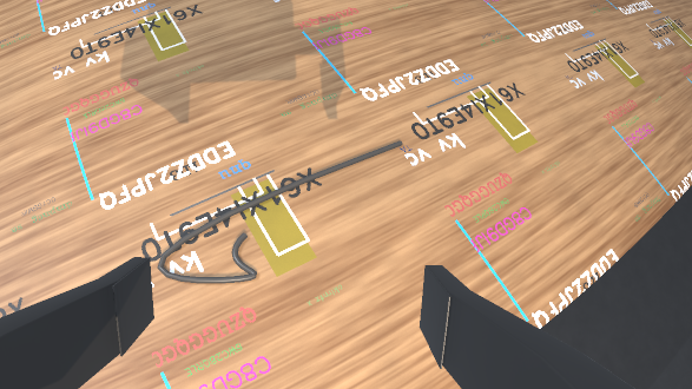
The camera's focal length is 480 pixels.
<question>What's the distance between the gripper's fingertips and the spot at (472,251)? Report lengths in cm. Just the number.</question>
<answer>26.7</answer>
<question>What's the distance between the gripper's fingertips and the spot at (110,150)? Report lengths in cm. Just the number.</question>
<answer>31.3</answer>
